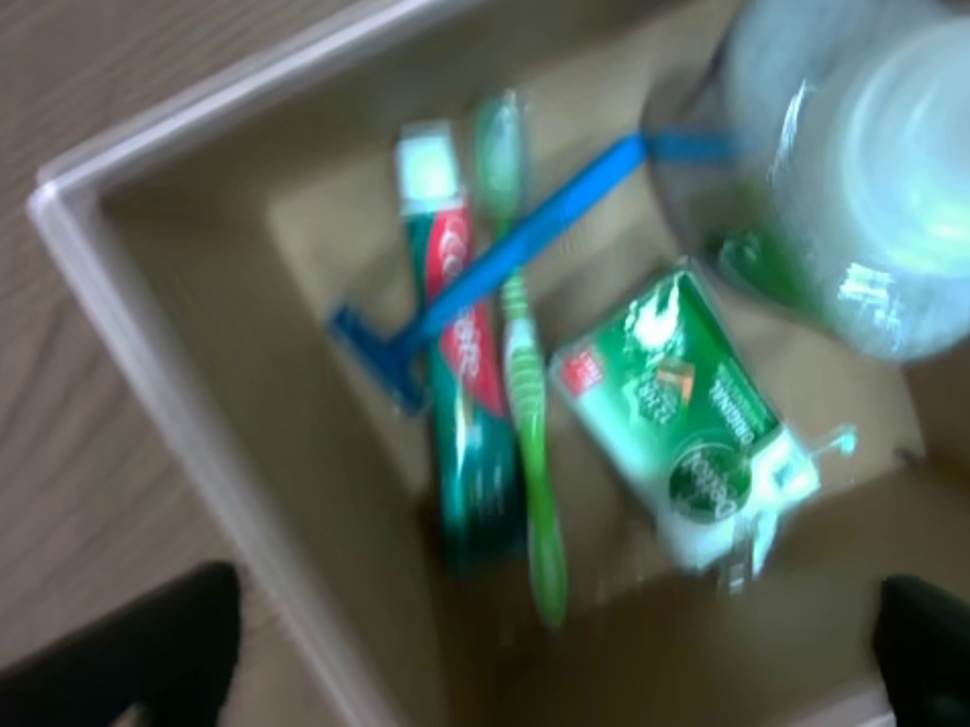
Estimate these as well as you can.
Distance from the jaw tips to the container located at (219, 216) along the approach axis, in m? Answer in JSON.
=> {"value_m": 0.115}
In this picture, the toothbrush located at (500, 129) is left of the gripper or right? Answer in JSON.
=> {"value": "left"}
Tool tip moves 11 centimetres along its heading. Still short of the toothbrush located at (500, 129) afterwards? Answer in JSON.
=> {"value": true}
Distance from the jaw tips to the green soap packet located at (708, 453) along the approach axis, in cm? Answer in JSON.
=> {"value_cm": 10.9}
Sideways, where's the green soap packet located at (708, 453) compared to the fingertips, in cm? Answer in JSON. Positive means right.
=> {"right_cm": 4.7}
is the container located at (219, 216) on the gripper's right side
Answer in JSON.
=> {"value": false}
